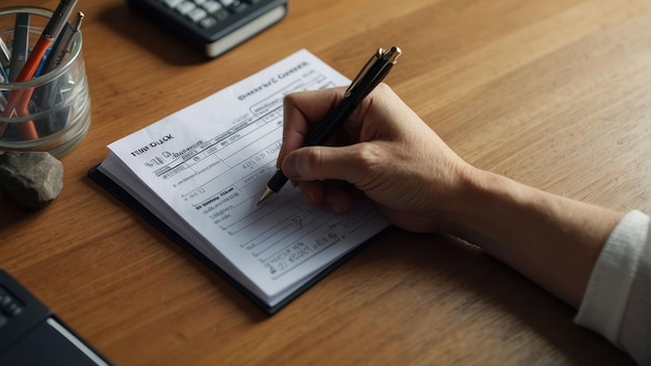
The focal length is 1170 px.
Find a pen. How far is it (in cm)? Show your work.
Location: (343, 106)
Edge pixels: (258, 202), (397, 48)
Span in the image = sqrt((397 - 258)**2 + (202 - 48)**2) = 207 px
Actual span ~ 14.1 cm
Distance from the camera = focal length * actual span / span in the image = 1170 * 14.1 / 207 = 79.7 cm
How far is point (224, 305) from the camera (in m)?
0.742
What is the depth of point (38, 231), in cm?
77.7
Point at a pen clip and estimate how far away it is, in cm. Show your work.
Location: (363, 72)
Edge pixels: (343, 97), (381, 48)
Span in the image = sqrt((381 - 343)**2 + (97 - 48)**2) = 62 px
Actual span ~ 4.1 cm
Distance from the camera = focal length * actual span / span in the image = 1170 * 4.1 / 62 = 77.4 cm
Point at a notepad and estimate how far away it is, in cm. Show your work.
Location: (230, 183)
Edge pixels: (159, 121), (336, 266)
Span in the image = sqrt((336 - 159)**2 + (266 - 121)**2) = 229 px
Actual span ~ 15.7 cm
Distance from the camera = focal length * actual span / span in the image = 1170 * 15.7 / 229 = 80.2 cm
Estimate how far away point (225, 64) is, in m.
0.914
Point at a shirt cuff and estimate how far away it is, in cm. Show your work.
Location: (614, 278)
Edge pixels: (595, 331), (636, 211)
Span in the image = sqrt((636 - 595)**2 + (331 - 211)**2) = 127 px
Actual span ~ 7.9 cm
Distance from the camera = focal length * actual span / span in the image = 1170 * 7.9 / 127 = 72.8 cm
